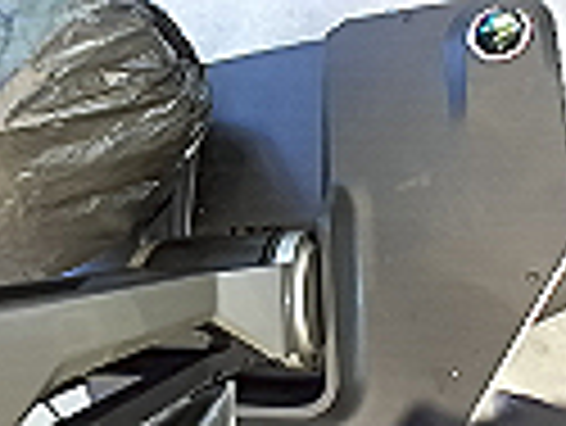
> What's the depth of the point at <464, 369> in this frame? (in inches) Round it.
It's 14 in away.
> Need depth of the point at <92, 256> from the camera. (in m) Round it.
Estimated at 0.38 m.
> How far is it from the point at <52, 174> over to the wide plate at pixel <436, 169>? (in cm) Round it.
About 33 cm.
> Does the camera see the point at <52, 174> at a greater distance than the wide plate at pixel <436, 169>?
No
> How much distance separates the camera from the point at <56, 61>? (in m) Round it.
Depth: 0.29 m.
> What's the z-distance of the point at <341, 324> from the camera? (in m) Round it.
The point at <341, 324> sits about 0.40 m away.
